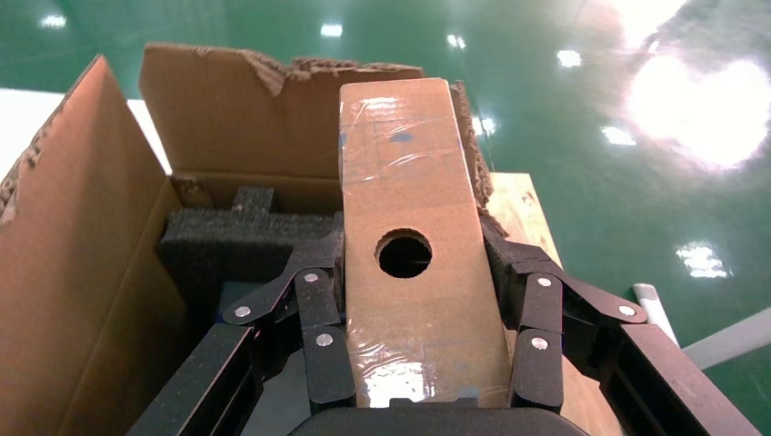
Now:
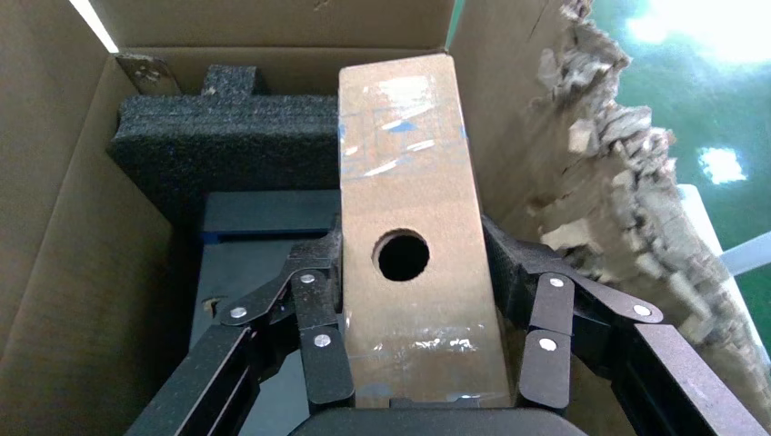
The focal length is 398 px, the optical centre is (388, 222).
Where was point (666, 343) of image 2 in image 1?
on the gripper
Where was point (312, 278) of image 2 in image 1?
on the gripper
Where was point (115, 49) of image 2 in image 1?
[171, 172]
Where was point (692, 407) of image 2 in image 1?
on the gripper
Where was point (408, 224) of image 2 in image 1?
moved
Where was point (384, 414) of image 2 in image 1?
on the gripper
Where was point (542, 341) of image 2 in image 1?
on the gripper
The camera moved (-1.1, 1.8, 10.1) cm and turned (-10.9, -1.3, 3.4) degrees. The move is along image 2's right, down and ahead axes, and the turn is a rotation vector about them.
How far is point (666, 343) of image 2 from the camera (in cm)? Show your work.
Same point in image 1: it moves with the camera, so can't triangulate
Depth by eye ≈ 8.7 cm
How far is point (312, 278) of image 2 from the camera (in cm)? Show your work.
Same point in image 1: it moves with the camera, so can't triangulate
Depth by eye ≈ 11.3 cm
